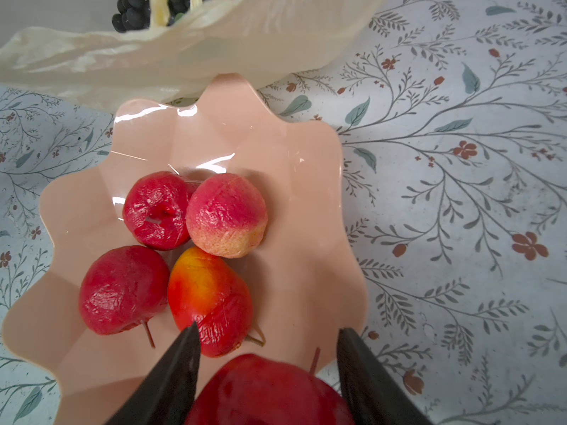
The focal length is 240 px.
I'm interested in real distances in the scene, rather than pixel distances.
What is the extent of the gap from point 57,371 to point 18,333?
0.037 metres

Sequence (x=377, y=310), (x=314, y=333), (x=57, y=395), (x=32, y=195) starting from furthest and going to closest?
(x=32, y=195) → (x=57, y=395) → (x=377, y=310) → (x=314, y=333)

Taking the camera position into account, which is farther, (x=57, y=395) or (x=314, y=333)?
(x=57, y=395)

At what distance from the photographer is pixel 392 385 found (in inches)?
2.49

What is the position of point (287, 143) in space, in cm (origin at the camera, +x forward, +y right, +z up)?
(18.6, 0.3, 5.1)

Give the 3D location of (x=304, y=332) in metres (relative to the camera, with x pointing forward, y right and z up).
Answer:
(0.158, 0.013, -0.073)

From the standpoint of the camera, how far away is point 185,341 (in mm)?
76

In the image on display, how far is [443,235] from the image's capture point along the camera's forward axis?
18.7 centimetres

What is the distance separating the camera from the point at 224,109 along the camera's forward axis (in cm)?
20.2

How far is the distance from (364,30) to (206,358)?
1.033 ft

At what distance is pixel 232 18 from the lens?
114mm

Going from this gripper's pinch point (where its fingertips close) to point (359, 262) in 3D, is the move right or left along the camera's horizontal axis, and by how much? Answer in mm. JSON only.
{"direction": "right", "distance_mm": 64}

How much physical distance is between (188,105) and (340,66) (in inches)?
6.36

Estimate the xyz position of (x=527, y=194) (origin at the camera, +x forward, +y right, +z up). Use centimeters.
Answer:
(18.7, 17.9, 1.3)

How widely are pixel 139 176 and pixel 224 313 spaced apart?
0.492 feet

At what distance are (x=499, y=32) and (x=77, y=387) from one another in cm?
43.8

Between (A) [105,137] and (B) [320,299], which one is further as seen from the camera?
(A) [105,137]

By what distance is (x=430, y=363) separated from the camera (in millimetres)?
166

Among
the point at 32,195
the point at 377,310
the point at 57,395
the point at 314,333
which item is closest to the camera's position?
the point at 314,333

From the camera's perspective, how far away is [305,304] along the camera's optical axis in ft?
0.534

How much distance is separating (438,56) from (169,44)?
0.246 metres

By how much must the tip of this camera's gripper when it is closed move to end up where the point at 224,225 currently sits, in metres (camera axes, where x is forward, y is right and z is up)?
(0.063, -0.035, 0.041)

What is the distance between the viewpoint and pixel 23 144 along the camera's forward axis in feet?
1.057

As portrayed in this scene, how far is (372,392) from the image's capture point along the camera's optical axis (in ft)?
0.207

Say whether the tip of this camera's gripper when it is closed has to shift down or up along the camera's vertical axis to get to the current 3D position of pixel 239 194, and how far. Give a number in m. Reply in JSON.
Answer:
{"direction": "up", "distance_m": 0.061}

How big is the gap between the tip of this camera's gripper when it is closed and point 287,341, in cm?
7.5

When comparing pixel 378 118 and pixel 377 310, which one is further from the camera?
pixel 378 118
